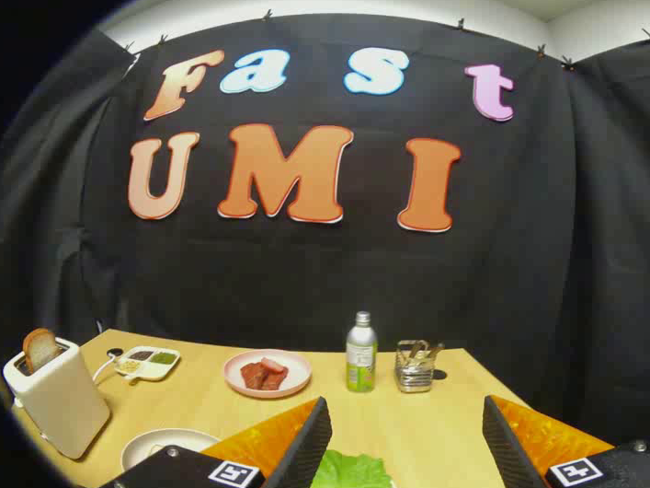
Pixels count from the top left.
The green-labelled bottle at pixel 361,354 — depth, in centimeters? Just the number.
54.0

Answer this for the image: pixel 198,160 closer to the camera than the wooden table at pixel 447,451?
No

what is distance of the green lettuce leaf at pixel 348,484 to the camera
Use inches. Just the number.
10.5

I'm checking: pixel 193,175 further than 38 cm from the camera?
Yes

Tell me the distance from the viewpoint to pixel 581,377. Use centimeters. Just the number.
54.8

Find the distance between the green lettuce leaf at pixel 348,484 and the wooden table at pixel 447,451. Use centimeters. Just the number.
17.8

